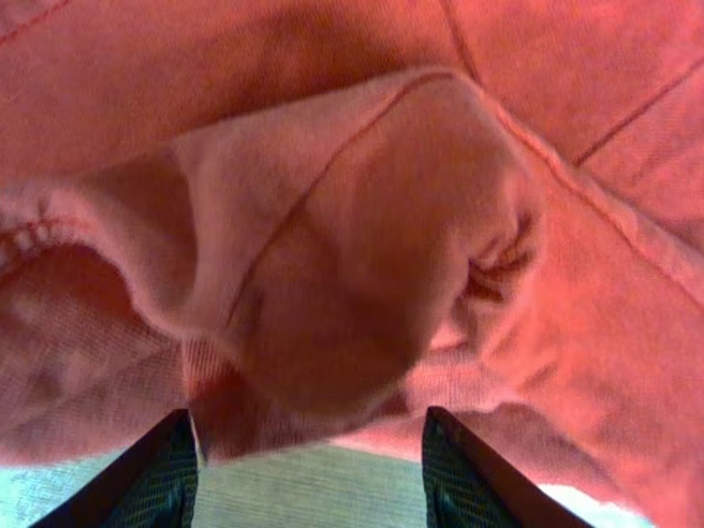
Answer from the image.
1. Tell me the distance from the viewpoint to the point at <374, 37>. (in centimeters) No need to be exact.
Depth: 10 centimeters.
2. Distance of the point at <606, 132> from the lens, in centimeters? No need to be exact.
That's 11 centimeters.
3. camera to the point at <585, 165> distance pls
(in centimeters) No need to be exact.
11 centimeters.
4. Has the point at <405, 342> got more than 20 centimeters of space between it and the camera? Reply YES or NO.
NO
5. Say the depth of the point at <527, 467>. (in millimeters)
123 millimeters, roughly.
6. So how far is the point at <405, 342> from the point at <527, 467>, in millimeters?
~55 millimeters
